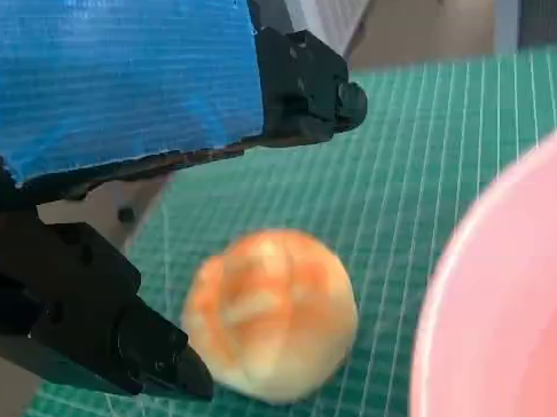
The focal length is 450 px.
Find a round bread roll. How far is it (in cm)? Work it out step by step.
Position in the image: (271, 313)
Edges: (228, 247), (320, 385)
Apparent size = sqrt((320 - 228)**2 + (385 - 247)**2) = 166 px
Real size ~ 7.1 cm
Distance = focal length * real size / apparent size = 450 * 7.1 / 166 = 19.2 cm
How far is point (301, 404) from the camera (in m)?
0.190
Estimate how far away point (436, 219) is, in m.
0.234
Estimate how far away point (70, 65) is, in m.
0.055
